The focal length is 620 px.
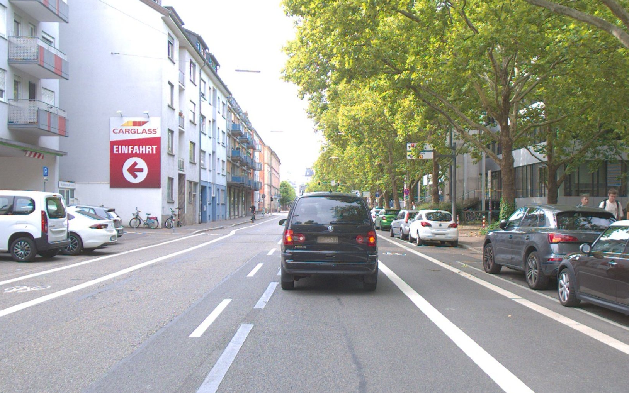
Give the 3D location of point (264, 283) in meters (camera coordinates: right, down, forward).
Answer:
(-0.96, 1.61, 12.14)

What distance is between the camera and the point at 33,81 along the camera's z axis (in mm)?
31938

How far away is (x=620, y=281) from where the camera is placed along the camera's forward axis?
8.41 metres

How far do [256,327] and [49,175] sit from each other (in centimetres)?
2410

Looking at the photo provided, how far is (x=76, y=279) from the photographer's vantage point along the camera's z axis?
1328 cm

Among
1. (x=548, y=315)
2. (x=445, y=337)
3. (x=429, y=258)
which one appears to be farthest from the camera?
(x=429, y=258)

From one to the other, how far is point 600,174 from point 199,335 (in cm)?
5604

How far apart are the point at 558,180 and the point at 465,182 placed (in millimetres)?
23489

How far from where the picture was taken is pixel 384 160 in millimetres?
70681

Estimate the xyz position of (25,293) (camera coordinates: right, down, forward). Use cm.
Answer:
(-513, 165, 1119)

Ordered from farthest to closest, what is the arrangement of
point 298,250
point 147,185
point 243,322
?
point 147,185 > point 298,250 > point 243,322

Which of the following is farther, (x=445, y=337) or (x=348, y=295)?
(x=348, y=295)

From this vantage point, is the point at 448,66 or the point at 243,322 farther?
the point at 448,66

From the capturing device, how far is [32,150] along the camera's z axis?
30.8 meters

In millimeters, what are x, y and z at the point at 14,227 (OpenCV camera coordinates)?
(-7886, 770, 16628)

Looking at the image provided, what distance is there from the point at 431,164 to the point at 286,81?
19.2 m

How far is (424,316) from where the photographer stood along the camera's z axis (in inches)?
339

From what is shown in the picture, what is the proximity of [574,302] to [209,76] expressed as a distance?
157 ft

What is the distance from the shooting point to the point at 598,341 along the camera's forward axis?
7.29 meters

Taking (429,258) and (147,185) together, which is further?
(147,185)

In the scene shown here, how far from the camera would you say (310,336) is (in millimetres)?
7289

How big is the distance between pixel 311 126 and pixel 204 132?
19559 mm

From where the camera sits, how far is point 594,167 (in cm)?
4834
